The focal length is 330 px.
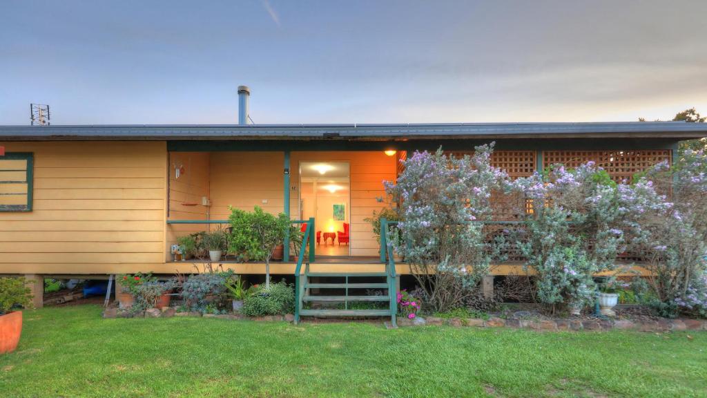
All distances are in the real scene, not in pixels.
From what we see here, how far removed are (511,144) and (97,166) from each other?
7417mm

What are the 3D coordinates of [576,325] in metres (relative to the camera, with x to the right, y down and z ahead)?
(2.95, 1.68, 4.41)

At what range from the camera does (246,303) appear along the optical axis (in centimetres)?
490

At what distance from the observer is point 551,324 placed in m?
4.42

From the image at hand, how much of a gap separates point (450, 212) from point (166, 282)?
4624 millimetres

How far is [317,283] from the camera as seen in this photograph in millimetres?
5629

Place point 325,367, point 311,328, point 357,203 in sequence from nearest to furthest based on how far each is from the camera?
point 325,367, point 311,328, point 357,203

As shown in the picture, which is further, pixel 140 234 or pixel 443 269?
pixel 140 234

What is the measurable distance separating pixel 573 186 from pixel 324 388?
4.13 m

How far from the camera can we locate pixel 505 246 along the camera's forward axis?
16.2ft

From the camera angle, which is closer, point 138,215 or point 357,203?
point 138,215

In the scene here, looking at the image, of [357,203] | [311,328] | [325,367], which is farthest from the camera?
[357,203]

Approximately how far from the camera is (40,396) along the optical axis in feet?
8.50

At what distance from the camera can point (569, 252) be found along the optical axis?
4508 mm

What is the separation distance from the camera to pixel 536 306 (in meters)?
5.12

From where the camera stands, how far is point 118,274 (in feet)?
18.6

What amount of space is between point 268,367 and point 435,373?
1543 millimetres

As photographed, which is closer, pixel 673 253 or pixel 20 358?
pixel 20 358

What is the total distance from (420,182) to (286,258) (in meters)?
2.70

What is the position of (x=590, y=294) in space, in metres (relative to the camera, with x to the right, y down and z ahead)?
(3.22, 1.29, 4.52)

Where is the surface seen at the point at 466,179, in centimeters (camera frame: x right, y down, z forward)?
(160, -27, 473)

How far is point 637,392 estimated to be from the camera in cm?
268

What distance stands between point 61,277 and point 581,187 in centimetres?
875
